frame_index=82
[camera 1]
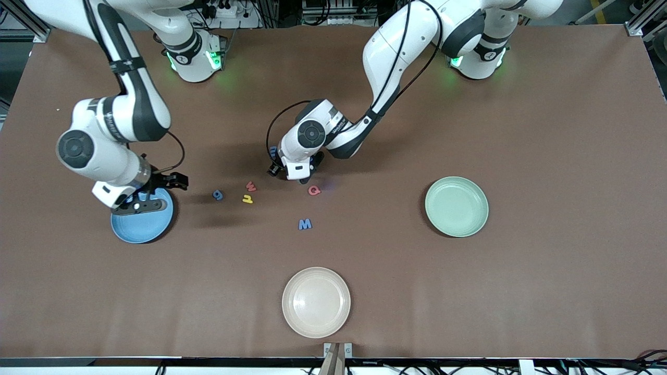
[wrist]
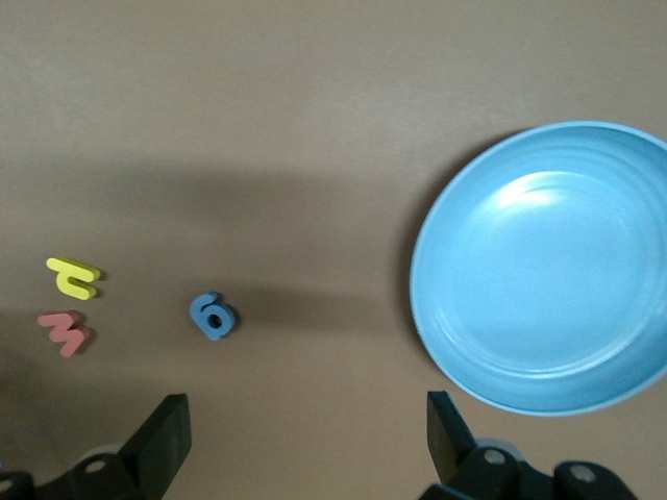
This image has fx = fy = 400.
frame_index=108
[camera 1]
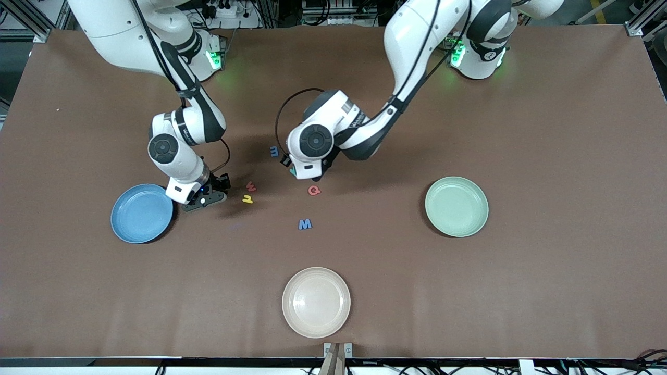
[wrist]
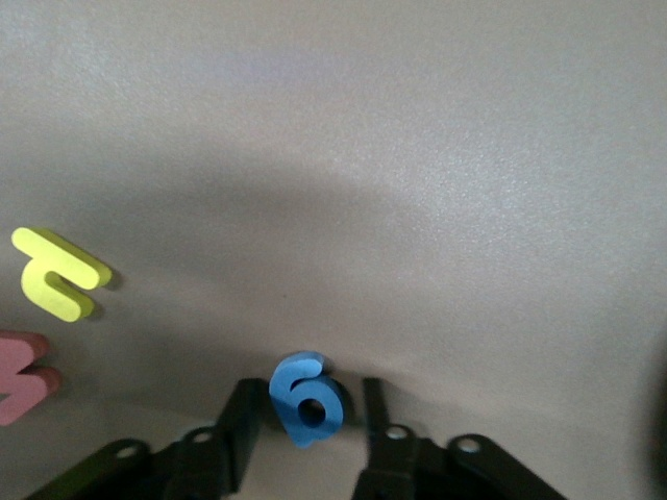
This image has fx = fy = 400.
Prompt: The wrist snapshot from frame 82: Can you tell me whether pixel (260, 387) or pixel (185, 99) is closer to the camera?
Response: Pixel (185, 99)

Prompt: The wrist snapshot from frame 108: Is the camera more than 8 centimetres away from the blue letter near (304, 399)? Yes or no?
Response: Yes

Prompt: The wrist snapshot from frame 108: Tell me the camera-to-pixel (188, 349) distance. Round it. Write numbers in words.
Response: Fifteen centimetres

